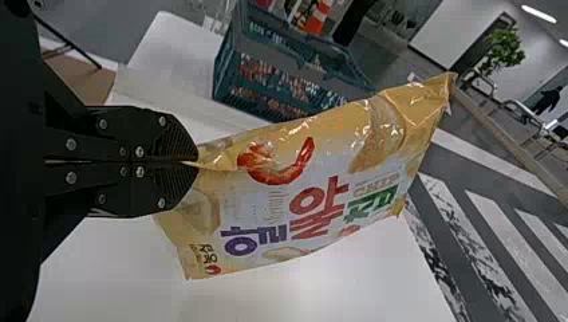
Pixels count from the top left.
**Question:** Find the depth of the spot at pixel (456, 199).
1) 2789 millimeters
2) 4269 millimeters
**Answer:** 1

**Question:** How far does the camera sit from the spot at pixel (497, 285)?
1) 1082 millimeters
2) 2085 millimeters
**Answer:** 2

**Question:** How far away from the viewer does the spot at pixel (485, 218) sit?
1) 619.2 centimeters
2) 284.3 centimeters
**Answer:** 2

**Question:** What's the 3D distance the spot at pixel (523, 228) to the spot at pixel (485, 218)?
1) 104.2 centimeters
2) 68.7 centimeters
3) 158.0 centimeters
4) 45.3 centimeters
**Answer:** 2

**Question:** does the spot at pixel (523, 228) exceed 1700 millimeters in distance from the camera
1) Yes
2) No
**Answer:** 1

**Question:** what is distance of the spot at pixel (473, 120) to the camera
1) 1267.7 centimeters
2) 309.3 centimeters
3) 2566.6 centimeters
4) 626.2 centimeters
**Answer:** 4

